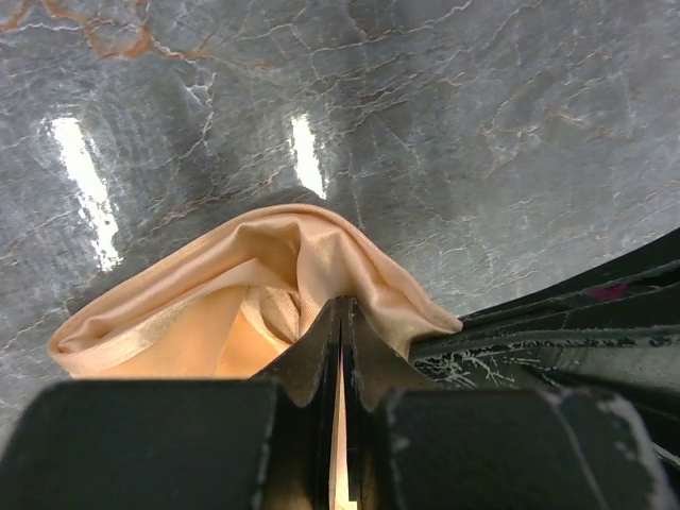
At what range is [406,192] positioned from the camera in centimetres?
16.6

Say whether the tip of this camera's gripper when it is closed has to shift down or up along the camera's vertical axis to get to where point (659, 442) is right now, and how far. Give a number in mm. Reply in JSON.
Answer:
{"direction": "down", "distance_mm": 22}

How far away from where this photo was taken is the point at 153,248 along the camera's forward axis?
14.1cm

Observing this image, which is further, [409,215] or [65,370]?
[409,215]

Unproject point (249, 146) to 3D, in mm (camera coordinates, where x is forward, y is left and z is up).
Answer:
(139, 33, 37)

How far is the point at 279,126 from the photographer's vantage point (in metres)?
0.140

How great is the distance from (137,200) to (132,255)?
1.9 centimetres

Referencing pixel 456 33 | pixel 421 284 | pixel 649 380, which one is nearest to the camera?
pixel 649 380

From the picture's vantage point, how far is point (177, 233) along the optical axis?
142 millimetres

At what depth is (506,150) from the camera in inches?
6.85

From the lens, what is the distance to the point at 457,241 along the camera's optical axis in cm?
18.3

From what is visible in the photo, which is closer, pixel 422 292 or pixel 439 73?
pixel 422 292

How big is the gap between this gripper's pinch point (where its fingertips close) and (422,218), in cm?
5.3

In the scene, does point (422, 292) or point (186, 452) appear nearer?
point (186, 452)

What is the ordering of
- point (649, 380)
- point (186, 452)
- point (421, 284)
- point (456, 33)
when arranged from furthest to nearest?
point (421, 284) > point (456, 33) > point (649, 380) > point (186, 452)

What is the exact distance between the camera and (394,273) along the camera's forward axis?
0.431 ft

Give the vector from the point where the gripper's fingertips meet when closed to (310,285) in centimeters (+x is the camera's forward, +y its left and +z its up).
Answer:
(-0.3, 1.1, 0.9)

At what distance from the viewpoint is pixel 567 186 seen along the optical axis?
7.59 inches

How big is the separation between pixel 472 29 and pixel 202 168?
0.108 metres

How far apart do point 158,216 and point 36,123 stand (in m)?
0.041

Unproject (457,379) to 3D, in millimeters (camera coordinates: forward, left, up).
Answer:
(119, -32, -35)

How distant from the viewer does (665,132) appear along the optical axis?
20.1 cm

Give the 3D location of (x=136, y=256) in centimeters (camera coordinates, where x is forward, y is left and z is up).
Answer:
(14.0, 7.1, 0.0)

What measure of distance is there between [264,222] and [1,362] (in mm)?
100

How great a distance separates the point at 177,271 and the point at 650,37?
0.215 m

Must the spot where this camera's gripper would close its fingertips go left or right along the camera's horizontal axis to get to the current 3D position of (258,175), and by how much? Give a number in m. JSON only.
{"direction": "left", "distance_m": 0.029}

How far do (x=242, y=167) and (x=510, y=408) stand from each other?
0.414ft
